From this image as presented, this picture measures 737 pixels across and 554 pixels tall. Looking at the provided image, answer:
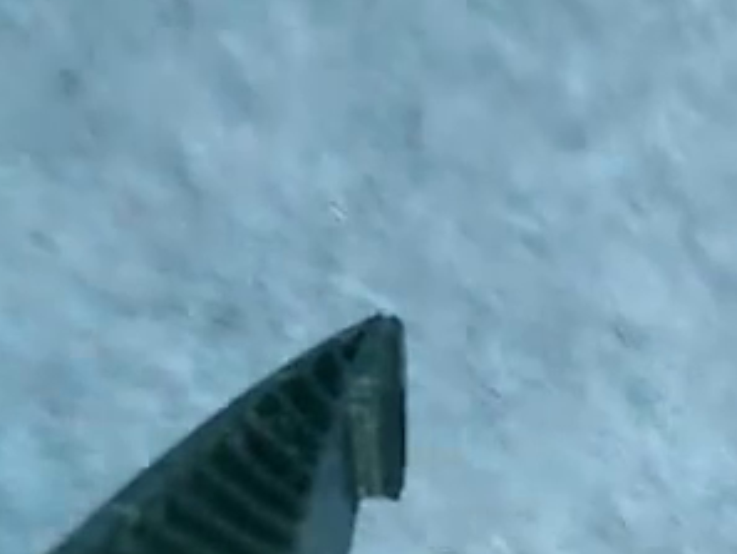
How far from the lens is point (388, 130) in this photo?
0.19m

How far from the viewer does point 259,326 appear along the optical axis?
0.20 meters

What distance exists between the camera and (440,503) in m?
0.20

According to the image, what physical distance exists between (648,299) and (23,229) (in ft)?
0.35

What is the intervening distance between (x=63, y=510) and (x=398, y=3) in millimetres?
105

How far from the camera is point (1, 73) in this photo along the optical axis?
18.8 centimetres

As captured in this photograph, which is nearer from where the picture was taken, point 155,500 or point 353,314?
point 155,500

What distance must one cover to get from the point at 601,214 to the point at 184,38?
0.250ft

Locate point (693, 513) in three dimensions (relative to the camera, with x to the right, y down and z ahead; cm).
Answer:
(5.9, 4.3, 20.4)

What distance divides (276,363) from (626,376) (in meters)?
0.06

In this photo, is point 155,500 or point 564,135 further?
point 564,135

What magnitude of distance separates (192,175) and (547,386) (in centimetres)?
7.2

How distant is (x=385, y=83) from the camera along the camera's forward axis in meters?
0.19

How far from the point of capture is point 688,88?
0.602ft

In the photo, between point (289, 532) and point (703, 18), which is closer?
point (289, 532)

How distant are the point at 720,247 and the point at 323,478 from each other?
0.11 metres

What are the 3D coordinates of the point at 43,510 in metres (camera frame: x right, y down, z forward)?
(-0.056, 0.040, 0.208)

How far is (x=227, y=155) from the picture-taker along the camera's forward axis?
190 mm

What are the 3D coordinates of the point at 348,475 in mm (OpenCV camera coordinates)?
(-2, 19, 110)

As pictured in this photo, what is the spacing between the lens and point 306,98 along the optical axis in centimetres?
18.7

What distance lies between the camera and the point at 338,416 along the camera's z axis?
10.8cm
